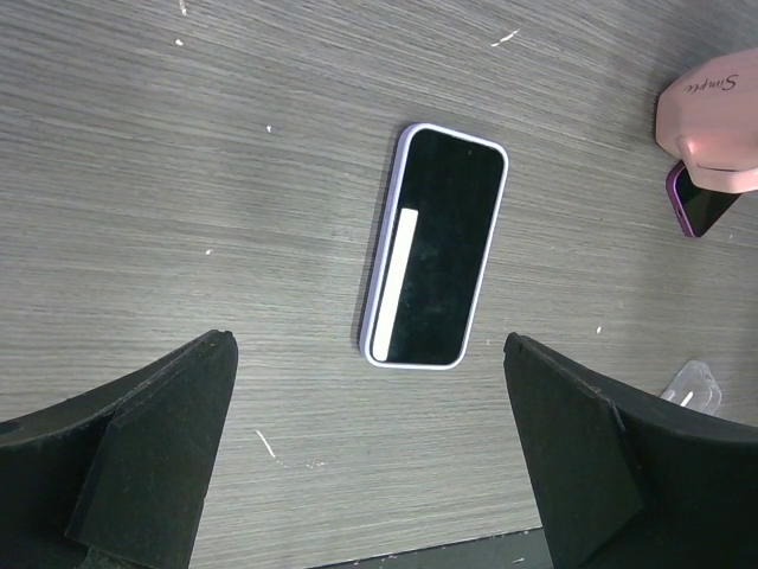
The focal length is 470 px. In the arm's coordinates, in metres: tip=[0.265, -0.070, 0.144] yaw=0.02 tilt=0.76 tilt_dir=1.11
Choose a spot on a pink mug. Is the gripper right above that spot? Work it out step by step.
Pink mug: at (706, 123)
Going straight down, the gripper lands at: (279, 273)
Error right in the picture ≈ 0.279 m
Error up in the picture ≈ 0.089 m
Picture right, in the arm's axes = (cos(yaw), sin(yaw)) = (cos(0.02), sin(0.02)) = (1.000, 0.020)
Picture up, in the arm's axes = (-sin(yaw), cos(yaw)) = (-0.020, 1.000)
Move = error right · picture right + error up · picture up = 0.279 · (1.000, 0.020) + 0.089 · (-0.020, 1.000) = (0.277, 0.095) m
New position = tip + move = (0.265, -0.070) + (0.277, 0.095) = (0.542, 0.025) m
Length of the move = √(0.277² + 0.095²) = 0.293 m
Lined up (within 0.02 m)? 0.293 ≥ 0.02, so no
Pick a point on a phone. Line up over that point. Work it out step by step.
Phone: at (448, 172)
Going straight down, the gripper lands at: (279, 273)
Error right in the picture ≈ 0.102 m
Error up in the picture ≈ 0.056 m
Picture right, in the arm's axes = (cos(yaw), sin(yaw)) = (cos(0.02), sin(0.02)) = (1.000, 0.020)
Picture up, in the arm's axes = (-sin(yaw), cos(yaw)) = (-0.020, 1.000)
Move = error right · picture right + error up · picture up = 0.102 · (1.000, 0.020) + 0.056 · (-0.020, 1.000) = (0.101, 0.058) m
New position = tip + move = (0.265, -0.070) + (0.101, 0.058) = (0.366, -0.012) m
Length of the move = √(0.101² + 0.058²) = 0.116 m
Lined up before moving (within 0.02 m)? 0.116 ≥ 0.02, so no
